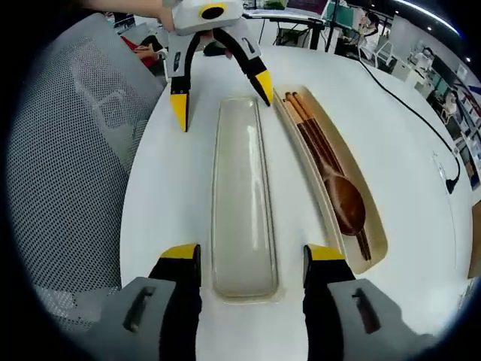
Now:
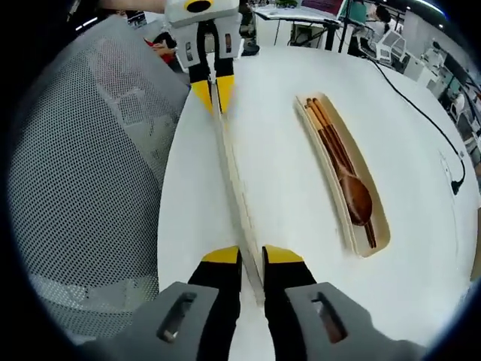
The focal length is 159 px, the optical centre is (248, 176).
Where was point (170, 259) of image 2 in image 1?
[131, 270]
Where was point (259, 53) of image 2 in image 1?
hidden
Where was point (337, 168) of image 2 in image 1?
[320, 167]
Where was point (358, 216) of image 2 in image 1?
[348, 224]
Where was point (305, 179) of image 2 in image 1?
[282, 180]
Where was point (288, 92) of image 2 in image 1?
hidden
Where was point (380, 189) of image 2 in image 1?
[373, 190]
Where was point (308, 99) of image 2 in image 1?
[287, 93]
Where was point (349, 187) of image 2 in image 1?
[336, 189]
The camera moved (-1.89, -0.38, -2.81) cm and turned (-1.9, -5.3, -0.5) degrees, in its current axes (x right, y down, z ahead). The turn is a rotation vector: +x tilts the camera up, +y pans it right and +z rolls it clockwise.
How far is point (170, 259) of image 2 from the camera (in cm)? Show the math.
In image 1: (131, 270)
Lens distortion: too large to triangulate
Depth: about 14.8 cm
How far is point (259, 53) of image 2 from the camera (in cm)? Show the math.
In image 1: hidden, so can't triangulate
Depth: about 35.7 cm
